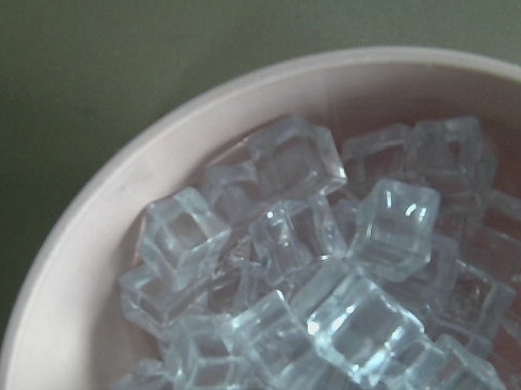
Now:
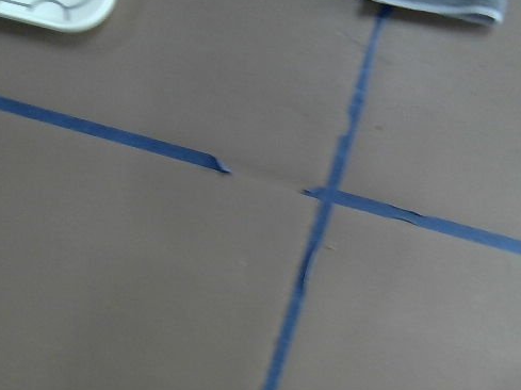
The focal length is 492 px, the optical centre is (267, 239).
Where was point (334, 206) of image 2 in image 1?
out of view
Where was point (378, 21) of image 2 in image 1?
out of view
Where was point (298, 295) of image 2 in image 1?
out of view
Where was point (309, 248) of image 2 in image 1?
out of view
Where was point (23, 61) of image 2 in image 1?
out of view
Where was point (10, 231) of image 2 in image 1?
out of view
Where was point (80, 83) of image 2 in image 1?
out of view
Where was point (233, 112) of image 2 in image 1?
out of view
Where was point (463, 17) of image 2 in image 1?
out of view
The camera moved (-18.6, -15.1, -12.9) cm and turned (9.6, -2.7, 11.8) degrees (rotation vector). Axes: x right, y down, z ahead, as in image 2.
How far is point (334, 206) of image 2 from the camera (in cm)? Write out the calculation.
Same point in image 1: out of view, so can't triangulate
Estimated depth ≈ 35.8 cm
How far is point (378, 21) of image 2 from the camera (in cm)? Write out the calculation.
Same point in image 1: out of view, so can't triangulate
Estimated depth ≈ 36.6 cm
